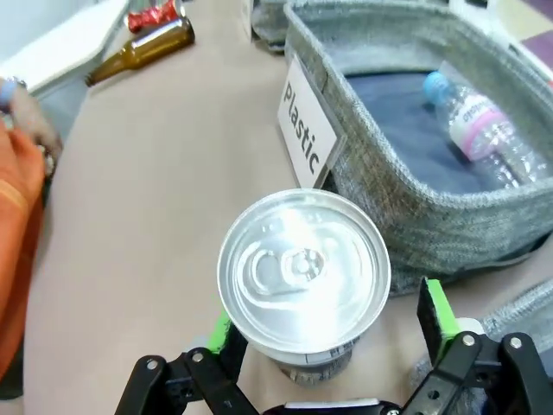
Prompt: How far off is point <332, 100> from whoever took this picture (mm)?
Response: 192mm

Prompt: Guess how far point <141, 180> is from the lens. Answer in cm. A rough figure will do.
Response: 30cm

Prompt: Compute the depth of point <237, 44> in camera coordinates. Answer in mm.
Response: 435mm

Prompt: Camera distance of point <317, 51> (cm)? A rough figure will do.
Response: 20cm

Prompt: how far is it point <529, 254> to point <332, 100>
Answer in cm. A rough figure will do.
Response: 17cm

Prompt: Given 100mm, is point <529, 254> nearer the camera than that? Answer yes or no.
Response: No

